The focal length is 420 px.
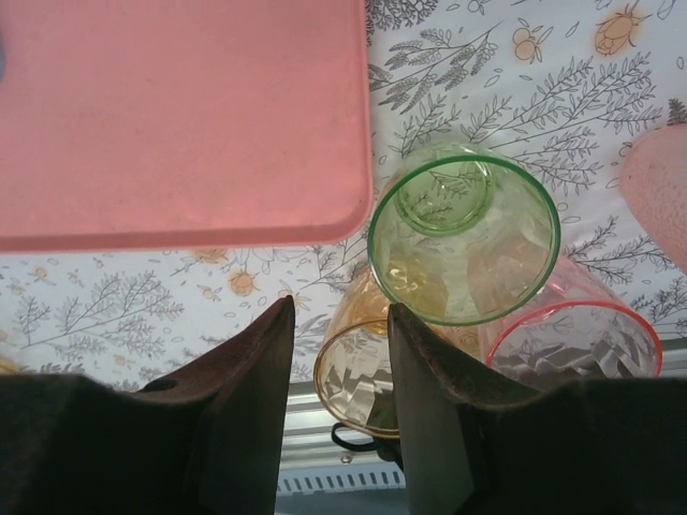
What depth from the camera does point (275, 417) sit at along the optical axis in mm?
108

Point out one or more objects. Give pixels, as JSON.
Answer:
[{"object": "green glass", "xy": [464, 237]}, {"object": "amber glass", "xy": [360, 376]}, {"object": "pink glass", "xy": [580, 344]}]

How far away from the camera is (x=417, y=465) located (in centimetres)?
8.8

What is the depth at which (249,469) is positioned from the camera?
80 mm

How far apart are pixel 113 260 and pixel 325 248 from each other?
164mm

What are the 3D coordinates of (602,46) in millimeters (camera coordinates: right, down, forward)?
(137, -112, 223)

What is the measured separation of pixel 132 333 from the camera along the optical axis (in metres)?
0.35

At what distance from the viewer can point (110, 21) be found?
0.24 m

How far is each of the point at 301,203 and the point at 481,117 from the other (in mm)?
122

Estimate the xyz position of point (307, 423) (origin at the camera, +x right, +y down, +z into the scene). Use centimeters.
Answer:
(-3.4, 14.9, 37.5)

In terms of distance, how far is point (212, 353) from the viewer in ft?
0.32

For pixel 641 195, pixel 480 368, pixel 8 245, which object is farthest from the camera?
pixel 8 245

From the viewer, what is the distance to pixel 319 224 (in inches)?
11.16

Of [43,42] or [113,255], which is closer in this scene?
[43,42]

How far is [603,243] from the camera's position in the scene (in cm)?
27.2

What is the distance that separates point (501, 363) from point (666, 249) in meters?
0.12

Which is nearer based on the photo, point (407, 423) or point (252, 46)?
point (407, 423)
